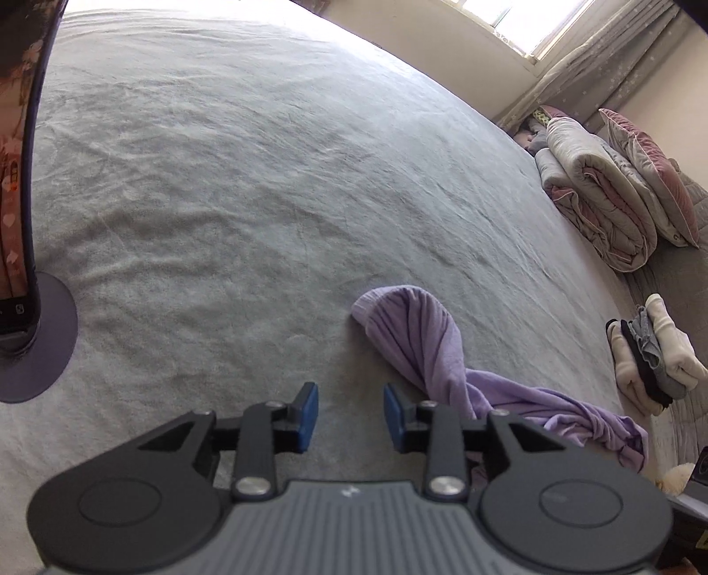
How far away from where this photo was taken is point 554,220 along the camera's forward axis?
2.460 feet

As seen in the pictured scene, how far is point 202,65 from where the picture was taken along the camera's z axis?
34.5 centimetres

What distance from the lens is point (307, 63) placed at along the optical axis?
1.712 ft

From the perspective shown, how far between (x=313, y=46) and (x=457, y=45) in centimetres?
179.2

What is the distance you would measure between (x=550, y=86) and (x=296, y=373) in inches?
97.65

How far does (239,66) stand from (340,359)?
474mm

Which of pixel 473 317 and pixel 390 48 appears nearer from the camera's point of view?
pixel 473 317

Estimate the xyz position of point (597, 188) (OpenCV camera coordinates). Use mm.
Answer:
(808, -402, 798)

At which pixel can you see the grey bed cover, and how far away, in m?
(265,199), 0.256 m

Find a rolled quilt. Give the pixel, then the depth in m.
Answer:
(597, 199), 0.820 m

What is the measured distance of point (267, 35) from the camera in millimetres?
565

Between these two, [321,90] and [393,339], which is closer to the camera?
[393,339]

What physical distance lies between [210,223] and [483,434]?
8.39 inches

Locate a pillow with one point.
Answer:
(651,176)

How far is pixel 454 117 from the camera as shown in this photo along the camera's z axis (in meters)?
0.808

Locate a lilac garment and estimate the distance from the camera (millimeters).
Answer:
[421, 345], 216 millimeters

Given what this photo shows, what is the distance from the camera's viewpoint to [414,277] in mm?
297

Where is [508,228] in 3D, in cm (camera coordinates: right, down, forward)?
(26.9, -14.0, 50.3)

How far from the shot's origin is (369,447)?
18.6 centimetres

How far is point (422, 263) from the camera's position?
31.6 centimetres

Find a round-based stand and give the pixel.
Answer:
(40, 349)

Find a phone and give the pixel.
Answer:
(17, 176)

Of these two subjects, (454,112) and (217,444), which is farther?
(454,112)
